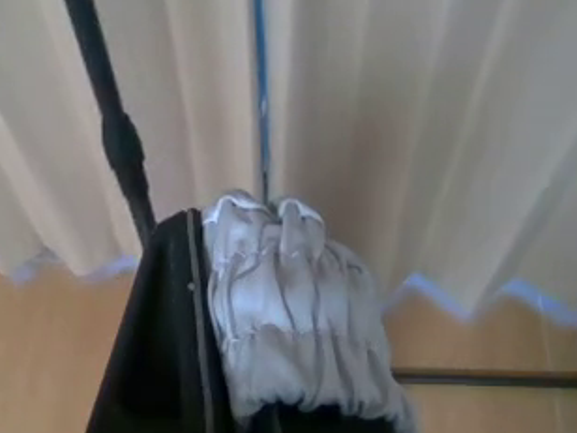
- measured depth of the spot at pixel (137, 96) (centimeters): 88.5
- the spot at pixel (469, 162) camera depth (centimeters): 102.0
- the spot at pixel (23, 342) vs the spot at pixel (443, 124) farther: spot at pixel (23, 342)
- more distant: the spot at pixel (516, 203) or the spot at pixel (171, 385): spot at pixel (516, 203)
- the spot at pixel (98, 59) distance from lens (centimeters): 44.1
